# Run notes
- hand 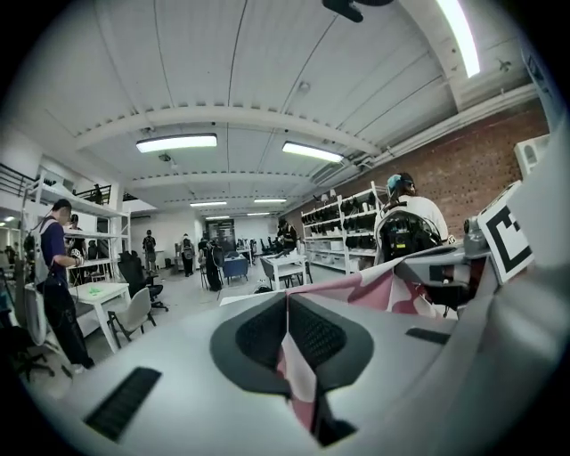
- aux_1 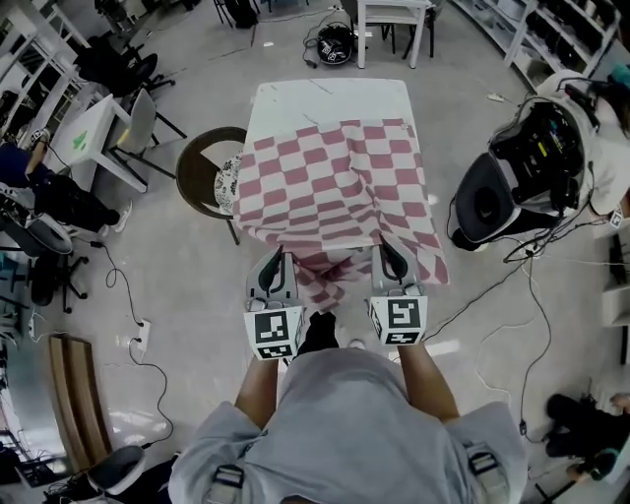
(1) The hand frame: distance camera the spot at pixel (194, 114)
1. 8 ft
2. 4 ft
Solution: 2
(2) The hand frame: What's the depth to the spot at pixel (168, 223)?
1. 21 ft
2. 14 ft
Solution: 2
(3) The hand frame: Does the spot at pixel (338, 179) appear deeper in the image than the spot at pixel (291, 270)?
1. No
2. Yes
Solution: 2
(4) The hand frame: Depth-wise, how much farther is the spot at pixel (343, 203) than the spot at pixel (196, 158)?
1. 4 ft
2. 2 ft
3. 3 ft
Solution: 3
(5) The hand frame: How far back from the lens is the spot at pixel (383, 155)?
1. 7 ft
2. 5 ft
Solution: 1
